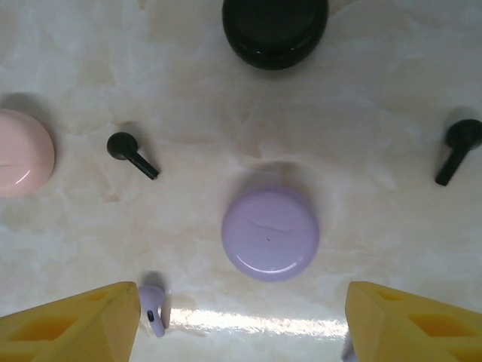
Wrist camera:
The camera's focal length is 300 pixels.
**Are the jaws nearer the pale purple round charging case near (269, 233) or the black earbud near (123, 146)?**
the pale purple round charging case

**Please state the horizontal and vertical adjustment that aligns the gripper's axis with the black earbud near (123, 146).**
left: 6.3 cm and up: 2.2 cm

